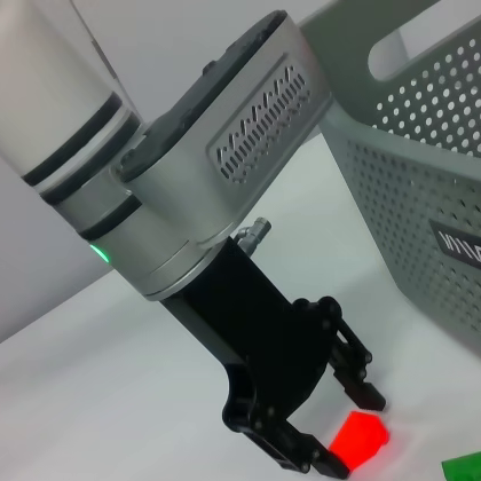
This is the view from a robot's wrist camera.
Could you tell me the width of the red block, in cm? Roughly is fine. 3 centimeters
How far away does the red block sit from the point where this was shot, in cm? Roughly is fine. 39 centimeters
